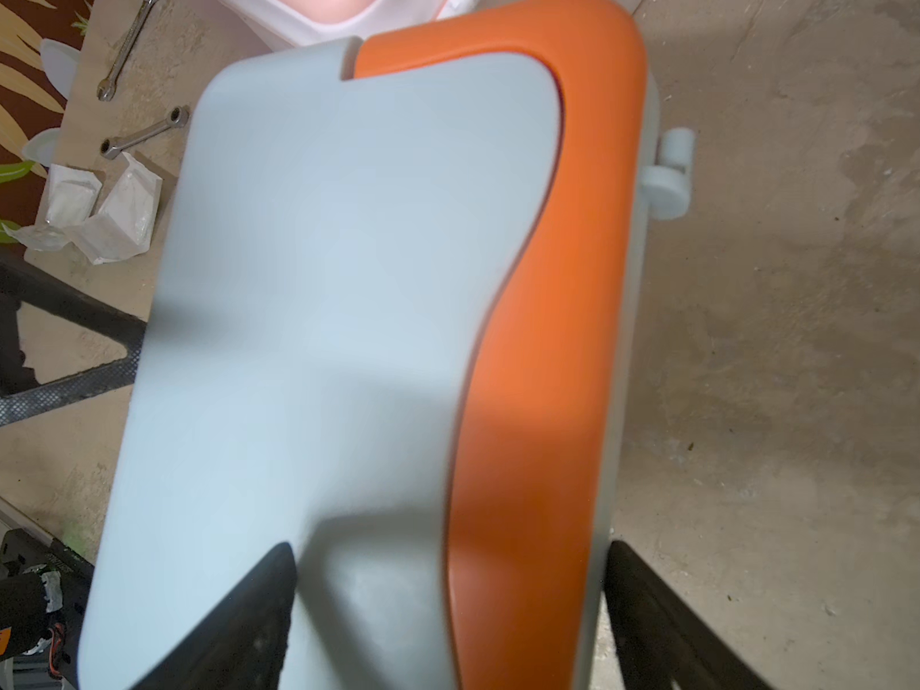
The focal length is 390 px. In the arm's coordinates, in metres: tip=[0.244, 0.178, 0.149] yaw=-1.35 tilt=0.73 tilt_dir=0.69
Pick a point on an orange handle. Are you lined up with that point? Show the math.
Orange handle: at (543, 358)
Spot straight below the gripper: (448, 564)
Gap right in the image ≈ 0.026 m
Gap up in the image ≈ 0.044 m
Image right, in the arm's axes = (cos(yaw), sin(yaw)) = (cos(-1.35), sin(-1.35)) = (0.219, -0.976)
Image up, in the arm's axes = (-sin(yaw), cos(yaw)) = (0.976, 0.219)
Move = gap right × image right + gap up × image up = 0.026 × (0.219, -0.976) + 0.044 × (0.976, 0.219) = (0.049, -0.016) m
New position = tip + move = (0.244, 0.178) + (0.049, -0.016) = (0.293, 0.162) m
Length of the move = √(0.049² + (-0.016)²) = 0.052 m
Lined up (within 0.02 m)? 0.052 ≥ 0.02, so no
